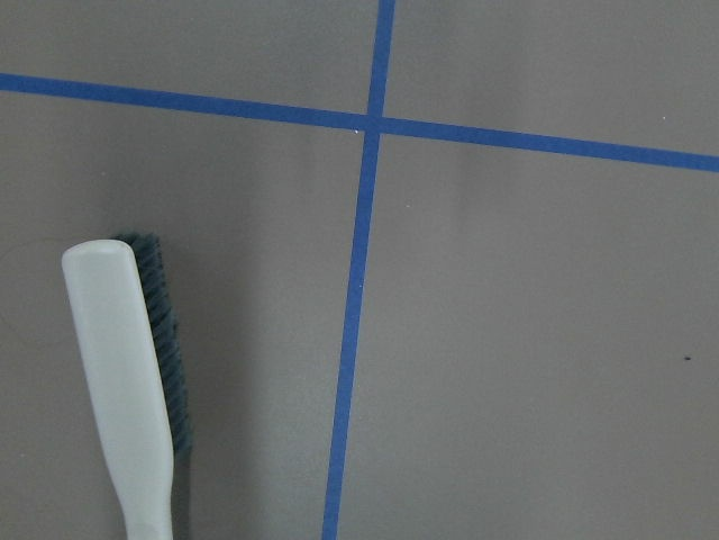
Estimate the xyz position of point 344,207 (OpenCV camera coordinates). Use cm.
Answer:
(-1.1, -3.9, 33.0)

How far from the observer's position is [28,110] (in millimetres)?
315

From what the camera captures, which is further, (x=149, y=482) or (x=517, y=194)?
(x=517, y=194)

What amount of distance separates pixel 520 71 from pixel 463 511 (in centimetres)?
29.3

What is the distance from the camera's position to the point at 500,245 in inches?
13.29

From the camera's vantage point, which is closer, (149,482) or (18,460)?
(149,482)

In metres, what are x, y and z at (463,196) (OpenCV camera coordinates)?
(0.066, -0.046, 0.333)

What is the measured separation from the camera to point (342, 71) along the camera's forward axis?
321 mm

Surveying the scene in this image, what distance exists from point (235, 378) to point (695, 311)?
31.0 cm

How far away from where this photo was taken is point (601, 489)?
358 millimetres

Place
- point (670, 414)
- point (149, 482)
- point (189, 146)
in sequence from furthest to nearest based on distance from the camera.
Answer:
point (670, 414) > point (189, 146) > point (149, 482)

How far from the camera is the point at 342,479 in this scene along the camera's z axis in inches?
13.72

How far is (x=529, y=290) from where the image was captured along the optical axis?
342mm

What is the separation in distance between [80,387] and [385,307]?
20.3 cm

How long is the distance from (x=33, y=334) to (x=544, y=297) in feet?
1.083

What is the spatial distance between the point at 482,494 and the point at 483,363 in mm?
91

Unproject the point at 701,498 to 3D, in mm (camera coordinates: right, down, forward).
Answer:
(240, 162, 363)

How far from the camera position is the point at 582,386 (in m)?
0.350

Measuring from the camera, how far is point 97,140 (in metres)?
0.318

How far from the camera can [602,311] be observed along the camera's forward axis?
34.5 cm

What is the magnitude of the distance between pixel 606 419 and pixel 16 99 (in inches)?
16.92

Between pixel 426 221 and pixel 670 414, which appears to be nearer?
pixel 426 221

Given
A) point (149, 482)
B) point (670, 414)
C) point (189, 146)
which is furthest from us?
point (670, 414)
